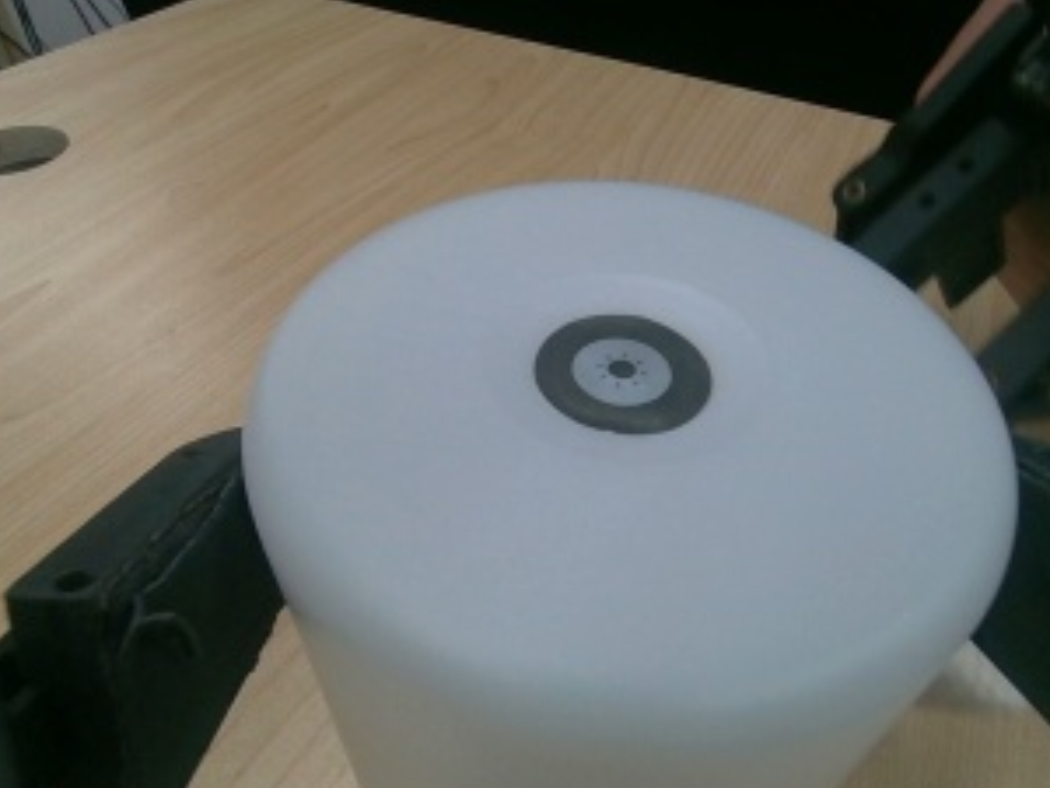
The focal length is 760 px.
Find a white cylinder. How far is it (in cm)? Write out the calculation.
Location: (631, 460)
Edges: (253, 509), (1013, 509)
Span in pixels = 1013 - 253 = 760 px
Physical span: about 6.4 cm
Depth = focal length * physical span / span in pixels = 760 * 6.4 / 760 = 6.4 cm
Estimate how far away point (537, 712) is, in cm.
5.2
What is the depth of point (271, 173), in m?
0.346
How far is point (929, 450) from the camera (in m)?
0.066
